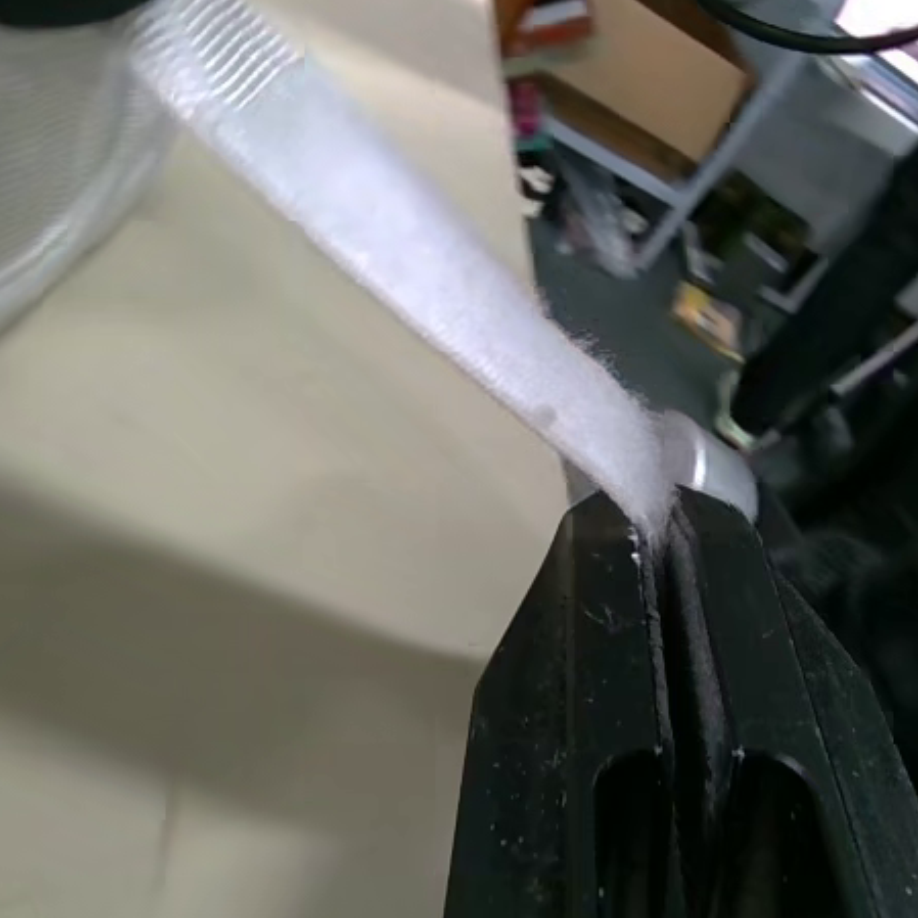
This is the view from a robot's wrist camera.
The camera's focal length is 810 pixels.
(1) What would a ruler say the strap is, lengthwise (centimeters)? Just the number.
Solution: 6.4
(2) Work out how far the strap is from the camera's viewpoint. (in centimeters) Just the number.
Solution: 7.4
